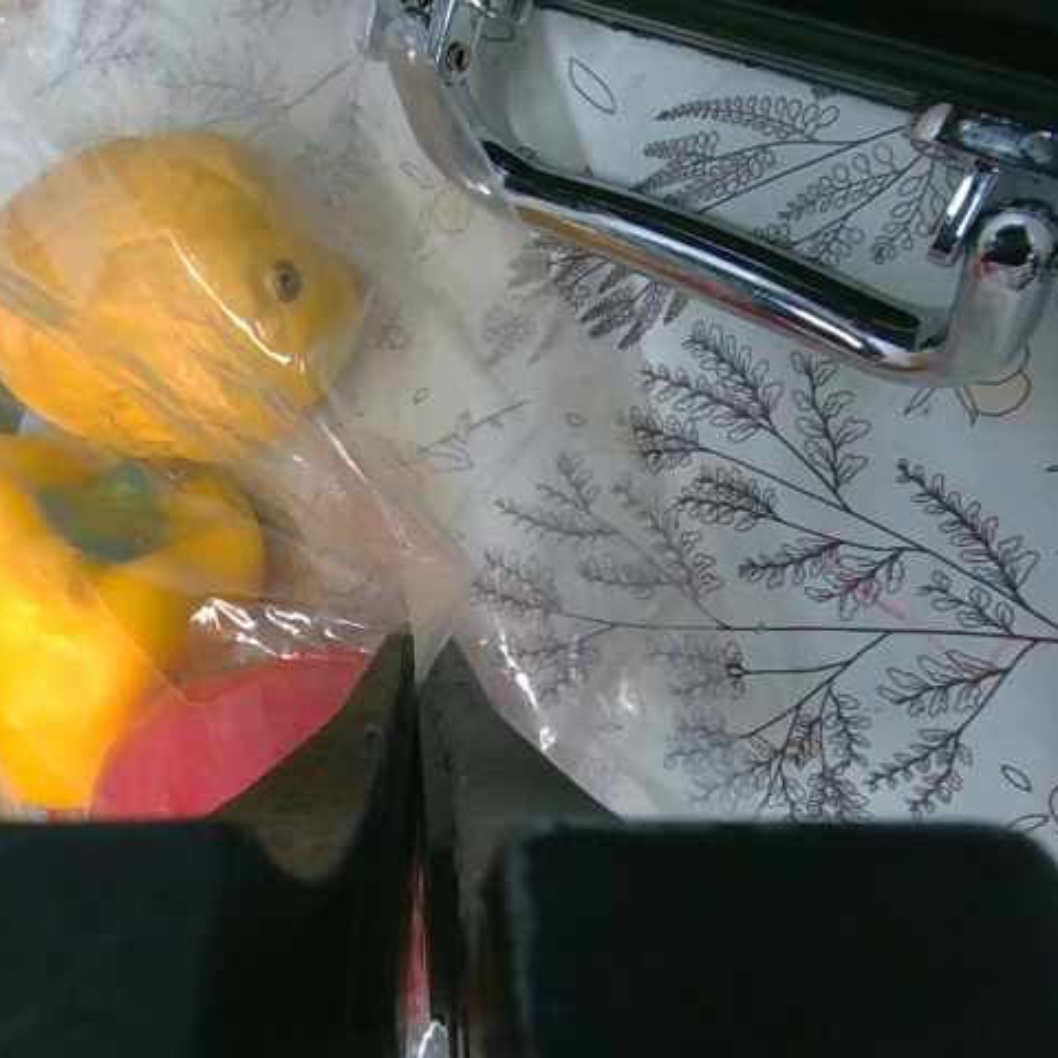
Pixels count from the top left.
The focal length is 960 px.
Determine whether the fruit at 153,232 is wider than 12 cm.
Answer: Nope
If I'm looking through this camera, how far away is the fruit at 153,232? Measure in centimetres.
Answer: 16.7 cm
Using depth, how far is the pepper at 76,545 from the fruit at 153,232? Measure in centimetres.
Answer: 5.7 cm
